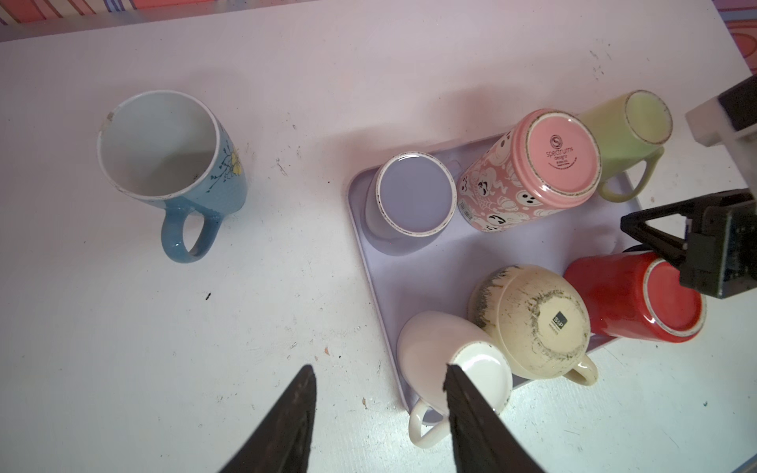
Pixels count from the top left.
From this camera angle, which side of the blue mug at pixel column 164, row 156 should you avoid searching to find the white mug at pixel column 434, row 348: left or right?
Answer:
left
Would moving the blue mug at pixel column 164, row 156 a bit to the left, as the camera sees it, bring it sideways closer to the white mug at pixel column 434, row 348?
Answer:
no
